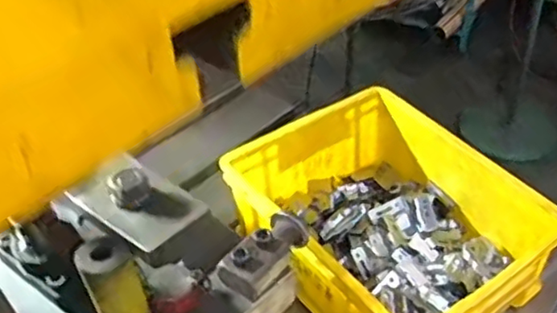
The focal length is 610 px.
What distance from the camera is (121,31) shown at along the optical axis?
0.222m

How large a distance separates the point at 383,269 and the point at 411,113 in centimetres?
22.8

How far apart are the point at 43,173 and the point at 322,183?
645 millimetres

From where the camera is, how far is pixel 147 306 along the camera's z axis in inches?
21.68

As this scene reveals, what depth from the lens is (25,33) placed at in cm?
19.8

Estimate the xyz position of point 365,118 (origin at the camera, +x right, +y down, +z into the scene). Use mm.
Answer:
(127, -53, 873)

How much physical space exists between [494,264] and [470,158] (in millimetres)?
138

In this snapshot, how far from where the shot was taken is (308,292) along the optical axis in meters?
0.715

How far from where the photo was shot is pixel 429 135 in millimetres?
792

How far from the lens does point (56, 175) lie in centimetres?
22.4

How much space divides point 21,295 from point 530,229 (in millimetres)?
550

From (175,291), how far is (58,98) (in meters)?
0.379

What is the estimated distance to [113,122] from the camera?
0.767ft

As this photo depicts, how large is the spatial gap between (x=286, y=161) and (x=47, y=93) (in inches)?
23.60

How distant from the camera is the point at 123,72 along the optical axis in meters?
0.228

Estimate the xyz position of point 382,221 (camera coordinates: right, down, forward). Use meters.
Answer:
(0.135, 0.084, 0.773)

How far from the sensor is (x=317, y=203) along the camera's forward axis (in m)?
0.819

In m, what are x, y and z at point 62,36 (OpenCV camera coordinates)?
(-0.063, -0.035, 0.207)
